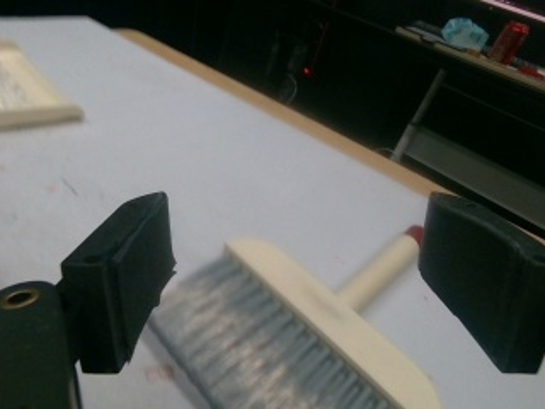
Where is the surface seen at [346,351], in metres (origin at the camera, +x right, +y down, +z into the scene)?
(0.042, 0.083, 0.208)

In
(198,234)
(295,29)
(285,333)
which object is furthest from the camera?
(295,29)

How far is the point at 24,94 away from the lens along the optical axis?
0.349 m

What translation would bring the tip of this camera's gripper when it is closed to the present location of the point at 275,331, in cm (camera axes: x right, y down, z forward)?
(-0.6, 6.7, 10.1)

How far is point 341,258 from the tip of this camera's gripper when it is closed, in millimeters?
205

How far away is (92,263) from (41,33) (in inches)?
23.35

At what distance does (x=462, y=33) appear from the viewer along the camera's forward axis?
1117mm

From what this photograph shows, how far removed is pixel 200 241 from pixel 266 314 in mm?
85

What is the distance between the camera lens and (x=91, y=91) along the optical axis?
418mm

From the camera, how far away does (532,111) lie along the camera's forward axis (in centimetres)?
135.7

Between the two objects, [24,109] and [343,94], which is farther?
[343,94]

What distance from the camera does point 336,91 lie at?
192.5cm

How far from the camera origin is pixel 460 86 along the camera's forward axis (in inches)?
58.52

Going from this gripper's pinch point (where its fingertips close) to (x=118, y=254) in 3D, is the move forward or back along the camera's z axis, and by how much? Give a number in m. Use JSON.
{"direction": "back", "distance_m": 0.044}

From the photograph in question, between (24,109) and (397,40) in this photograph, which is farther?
(397,40)

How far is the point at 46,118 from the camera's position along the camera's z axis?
13.38 inches

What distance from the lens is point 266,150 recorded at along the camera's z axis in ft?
1.383

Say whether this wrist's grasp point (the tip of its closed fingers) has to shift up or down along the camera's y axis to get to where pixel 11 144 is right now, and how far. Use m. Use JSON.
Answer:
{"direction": "up", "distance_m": 0.057}

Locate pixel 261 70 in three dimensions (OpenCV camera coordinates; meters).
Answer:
(-0.054, -0.639, 1.765)

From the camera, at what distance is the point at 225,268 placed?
0.795 feet

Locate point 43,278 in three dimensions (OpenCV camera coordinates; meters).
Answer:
(-0.136, 0.044, 0.216)

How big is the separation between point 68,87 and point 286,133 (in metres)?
0.259

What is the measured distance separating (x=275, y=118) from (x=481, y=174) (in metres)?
1.360

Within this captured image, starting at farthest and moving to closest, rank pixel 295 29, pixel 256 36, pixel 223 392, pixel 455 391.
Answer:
pixel 295 29, pixel 256 36, pixel 455 391, pixel 223 392

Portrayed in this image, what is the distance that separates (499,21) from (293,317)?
1.675 meters

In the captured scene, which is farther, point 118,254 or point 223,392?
point 223,392

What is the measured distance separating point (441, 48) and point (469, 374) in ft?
3.533
